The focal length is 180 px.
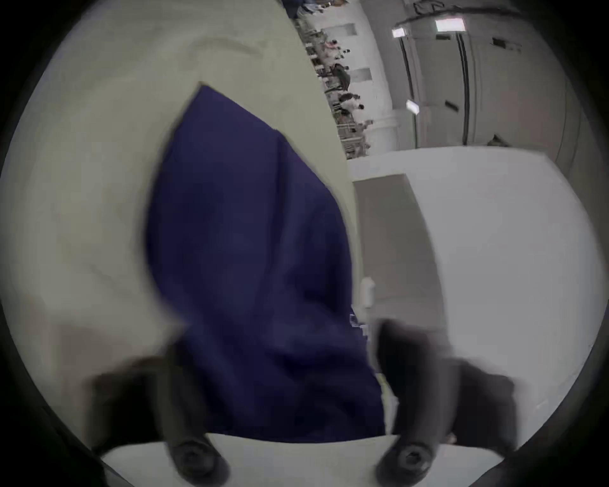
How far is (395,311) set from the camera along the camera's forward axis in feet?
2.135

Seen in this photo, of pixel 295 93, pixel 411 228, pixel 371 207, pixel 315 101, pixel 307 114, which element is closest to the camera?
pixel 295 93

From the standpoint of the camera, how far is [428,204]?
952 millimetres

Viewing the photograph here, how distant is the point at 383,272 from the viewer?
750mm

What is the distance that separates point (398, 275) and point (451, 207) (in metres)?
0.655

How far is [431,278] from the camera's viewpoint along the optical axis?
2.138 feet

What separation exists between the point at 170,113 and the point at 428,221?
115.4 centimetres

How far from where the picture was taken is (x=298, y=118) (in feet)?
1.069

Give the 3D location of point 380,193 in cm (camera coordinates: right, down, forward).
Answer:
(44.5, -29.9, 97.7)

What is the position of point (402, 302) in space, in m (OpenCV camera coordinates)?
(0.406, 0.243, 0.655)

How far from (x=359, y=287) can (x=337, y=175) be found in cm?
48.6

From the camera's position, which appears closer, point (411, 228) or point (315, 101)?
point (315, 101)

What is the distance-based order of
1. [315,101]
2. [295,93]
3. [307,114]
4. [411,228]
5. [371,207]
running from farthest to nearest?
[371,207] → [411,228] → [315,101] → [307,114] → [295,93]

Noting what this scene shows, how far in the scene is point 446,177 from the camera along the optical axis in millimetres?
1002

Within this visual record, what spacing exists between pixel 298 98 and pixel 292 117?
130 mm

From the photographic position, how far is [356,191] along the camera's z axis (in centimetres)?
105.1

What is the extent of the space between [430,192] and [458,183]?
0.886 feet

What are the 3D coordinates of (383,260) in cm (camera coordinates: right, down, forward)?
(35.9, 7.3, 77.9)

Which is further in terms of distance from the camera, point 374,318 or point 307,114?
point 374,318

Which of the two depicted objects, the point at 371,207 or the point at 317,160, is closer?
the point at 317,160

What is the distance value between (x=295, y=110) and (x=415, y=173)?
1203 mm

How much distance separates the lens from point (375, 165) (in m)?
1.316

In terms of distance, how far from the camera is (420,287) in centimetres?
65.5
